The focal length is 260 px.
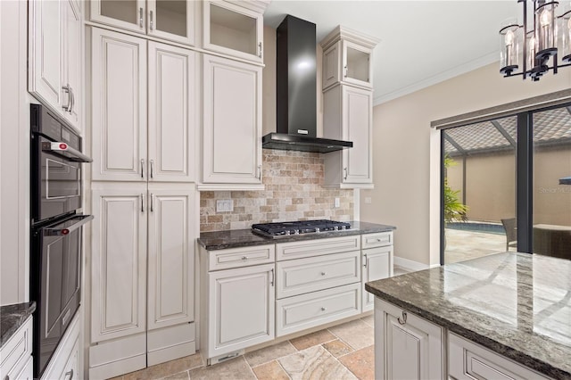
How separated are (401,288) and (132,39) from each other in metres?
2.28

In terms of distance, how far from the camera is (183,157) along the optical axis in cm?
202

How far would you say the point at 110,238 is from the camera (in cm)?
181

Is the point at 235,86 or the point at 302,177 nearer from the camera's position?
the point at 235,86

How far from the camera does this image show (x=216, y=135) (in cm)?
214

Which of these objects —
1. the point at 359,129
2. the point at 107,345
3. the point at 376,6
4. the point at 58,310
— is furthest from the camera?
the point at 359,129

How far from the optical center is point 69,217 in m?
1.35

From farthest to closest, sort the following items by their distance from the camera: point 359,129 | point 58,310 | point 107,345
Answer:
point 359,129 → point 107,345 → point 58,310

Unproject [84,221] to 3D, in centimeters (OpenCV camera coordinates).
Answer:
(-100, 16, 130)

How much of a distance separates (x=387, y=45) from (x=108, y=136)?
9.77ft

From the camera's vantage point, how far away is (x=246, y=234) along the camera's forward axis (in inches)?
90.3

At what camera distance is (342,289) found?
246cm

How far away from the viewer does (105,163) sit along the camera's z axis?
1793 millimetres

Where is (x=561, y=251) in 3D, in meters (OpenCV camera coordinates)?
(2.88, 0.64, 2.74)

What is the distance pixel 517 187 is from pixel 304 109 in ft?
8.81

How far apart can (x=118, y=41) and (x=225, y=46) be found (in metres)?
0.91

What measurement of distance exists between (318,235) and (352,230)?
1.32ft

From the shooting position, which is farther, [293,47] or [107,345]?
[293,47]

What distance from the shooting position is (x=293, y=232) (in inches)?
87.9

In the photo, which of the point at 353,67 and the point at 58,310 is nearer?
the point at 58,310

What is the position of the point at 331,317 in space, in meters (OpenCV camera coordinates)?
(0.42, 1.16, 2.40)

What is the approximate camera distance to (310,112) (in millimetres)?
2604

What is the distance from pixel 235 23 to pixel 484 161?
11.3 feet
